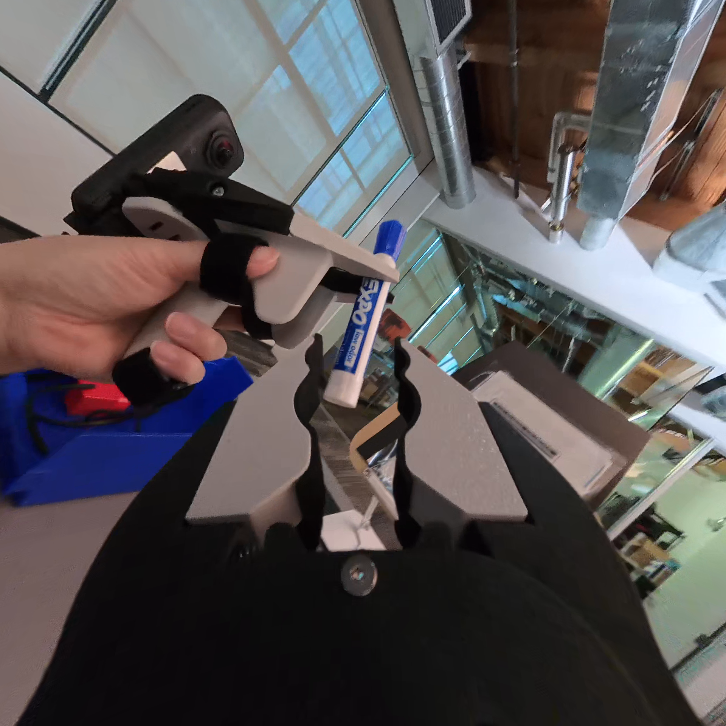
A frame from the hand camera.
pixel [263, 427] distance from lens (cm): 8.4
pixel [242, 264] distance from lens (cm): 14.9
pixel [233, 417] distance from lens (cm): 8.8
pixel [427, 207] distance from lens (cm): 338.2
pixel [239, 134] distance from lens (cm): 236.7
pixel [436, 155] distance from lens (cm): 281.8
